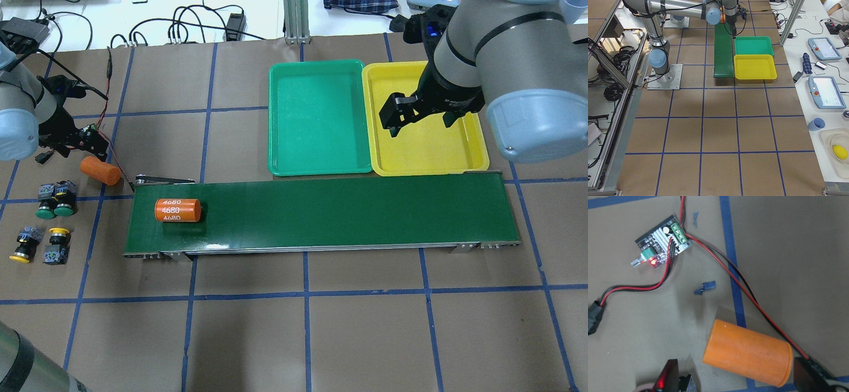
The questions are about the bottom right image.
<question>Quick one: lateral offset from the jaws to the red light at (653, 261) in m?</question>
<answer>Left by 0.085 m</answer>
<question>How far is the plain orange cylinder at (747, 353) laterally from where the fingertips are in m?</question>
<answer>Right by 0.014 m</answer>
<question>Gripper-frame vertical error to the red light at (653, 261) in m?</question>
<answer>Up by 0.088 m</answer>
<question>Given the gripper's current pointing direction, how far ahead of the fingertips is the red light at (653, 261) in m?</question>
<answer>0.056 m</answer>
